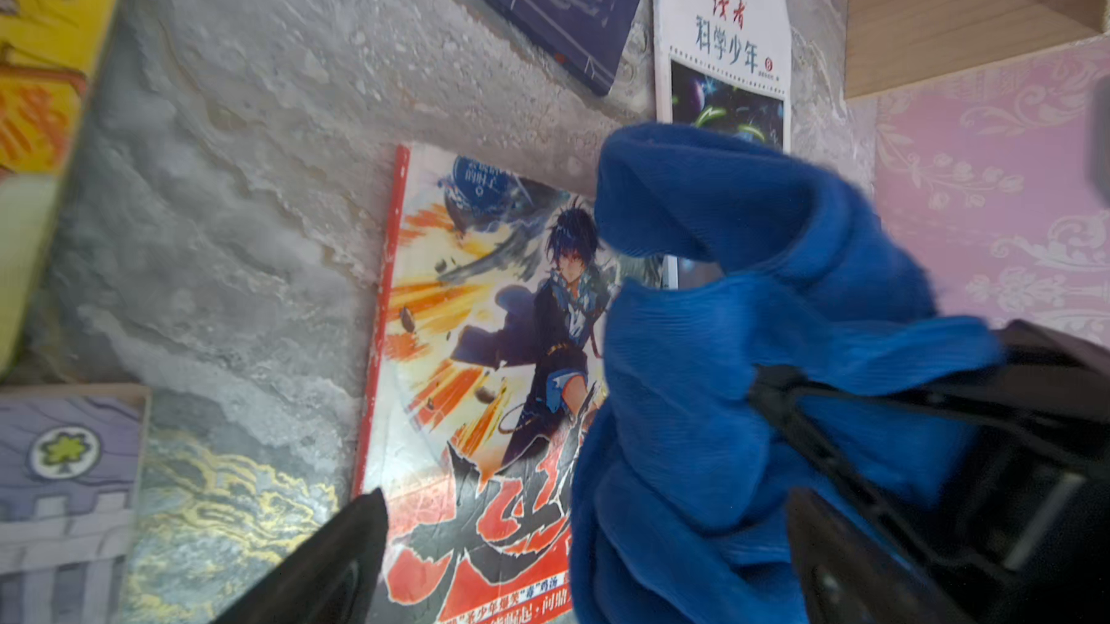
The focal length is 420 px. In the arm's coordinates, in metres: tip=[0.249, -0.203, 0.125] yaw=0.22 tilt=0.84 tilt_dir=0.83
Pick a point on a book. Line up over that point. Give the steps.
Book: at (486, 391)
Where the gripper would land: (422, 403)
Error right in the picture ~ 0.028 m
Error up in the picture ~ -0.001 m
Picture right, in the arm's axes = (cos(yaw), sin(yaw)) = (cos(0.22), sin(0.22)) = (0.976, 0.218)
Picture up, in the arm's axes = (-sin(yaw), cos(yaw)) = (-0.218, 0.976)
Move = error right * picture right + error up * picture up = 0.028 * (0.976, 0.218) + (-0.001) * (-0.218, 0.976) = (0.028, 0.005) m
Goal = tip + move = (0.249, -0.203) + (0.028, 0.005) = (0.277, -0.198) m
Distance to move = sqrt(0.028**2 + 0.005**2) = 0.028 m
Lined up already (within 0.02 m)? 0.028 >= 0.02, so no
